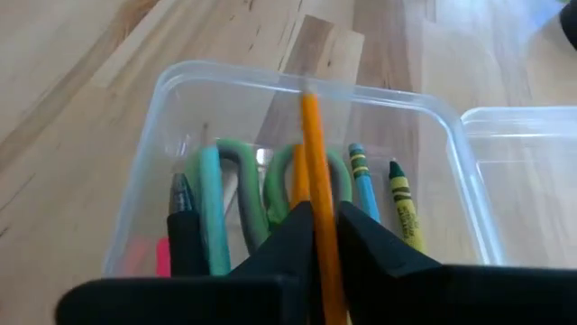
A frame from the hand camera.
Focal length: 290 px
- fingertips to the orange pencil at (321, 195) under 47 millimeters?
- Yes
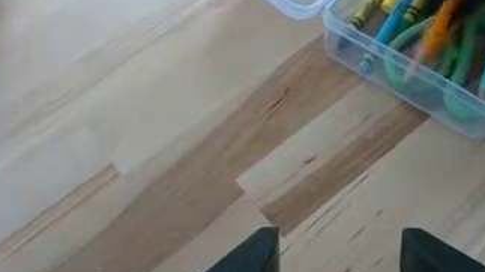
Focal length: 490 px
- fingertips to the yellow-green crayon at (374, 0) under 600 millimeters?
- Yes
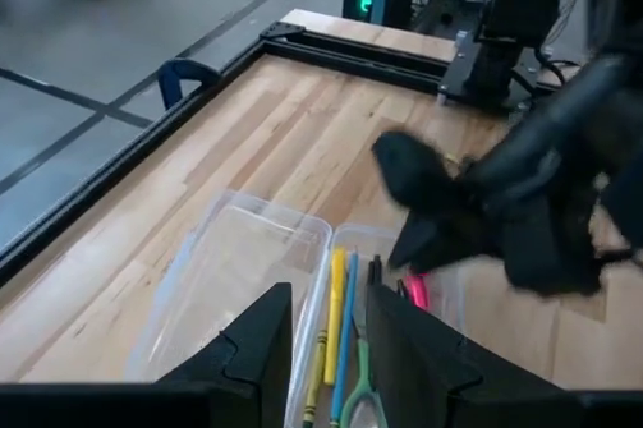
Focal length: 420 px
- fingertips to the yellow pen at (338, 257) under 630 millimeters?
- Yes
